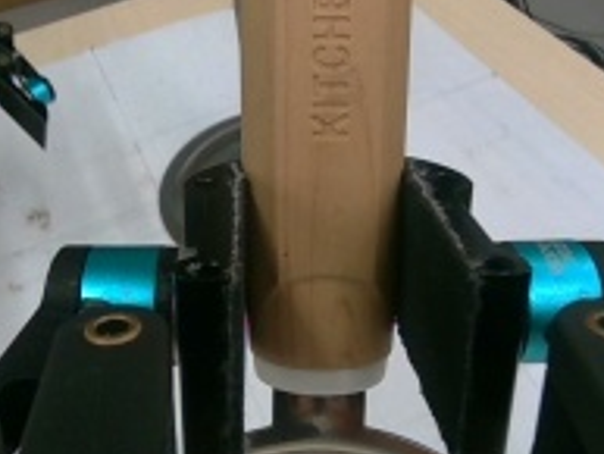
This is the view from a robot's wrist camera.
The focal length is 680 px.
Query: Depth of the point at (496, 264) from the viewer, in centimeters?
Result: 7.6
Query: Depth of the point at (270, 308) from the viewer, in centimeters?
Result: 9.8
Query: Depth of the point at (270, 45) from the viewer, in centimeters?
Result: 9.2
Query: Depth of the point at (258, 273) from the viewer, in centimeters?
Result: 9.8
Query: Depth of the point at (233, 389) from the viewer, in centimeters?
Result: 7.7
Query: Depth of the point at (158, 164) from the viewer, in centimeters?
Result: 45.8
